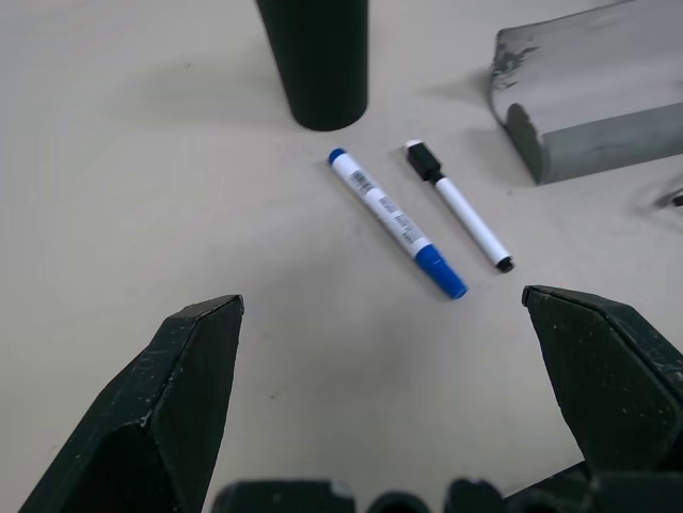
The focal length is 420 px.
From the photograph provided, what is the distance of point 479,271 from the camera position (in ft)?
0.734

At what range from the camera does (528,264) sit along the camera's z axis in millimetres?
223

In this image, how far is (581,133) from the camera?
235 mm

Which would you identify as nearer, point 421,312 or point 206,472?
point 206,472

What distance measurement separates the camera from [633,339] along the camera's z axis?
0.069m

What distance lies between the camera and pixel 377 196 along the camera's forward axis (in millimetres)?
241

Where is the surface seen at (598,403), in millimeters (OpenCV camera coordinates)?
(46, 26, 76)

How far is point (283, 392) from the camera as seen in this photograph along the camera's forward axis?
199 mm

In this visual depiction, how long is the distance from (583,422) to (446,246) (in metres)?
0.158

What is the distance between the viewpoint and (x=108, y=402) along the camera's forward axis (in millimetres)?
62

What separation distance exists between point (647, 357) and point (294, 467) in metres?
0.154

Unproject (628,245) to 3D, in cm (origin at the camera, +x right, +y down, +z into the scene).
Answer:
(15.4, -0.8, 22.5)

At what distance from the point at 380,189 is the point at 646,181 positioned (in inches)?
6.09

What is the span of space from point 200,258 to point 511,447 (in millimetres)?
188

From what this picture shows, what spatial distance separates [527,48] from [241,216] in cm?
21.0

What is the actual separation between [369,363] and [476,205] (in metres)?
0.112

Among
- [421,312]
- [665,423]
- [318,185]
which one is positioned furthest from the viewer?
[318,185]

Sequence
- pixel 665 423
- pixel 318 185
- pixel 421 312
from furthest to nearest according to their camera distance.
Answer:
1. pixel 318 185
2. pixel 421 312
3. pixel 665 423

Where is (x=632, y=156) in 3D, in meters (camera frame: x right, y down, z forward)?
(0.167, -0.060, 0.240)

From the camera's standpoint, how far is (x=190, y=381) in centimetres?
7.1

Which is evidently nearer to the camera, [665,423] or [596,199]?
[665,423]

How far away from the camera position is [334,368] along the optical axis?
20.6cm

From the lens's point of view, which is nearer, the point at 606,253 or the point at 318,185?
the point at 606,253
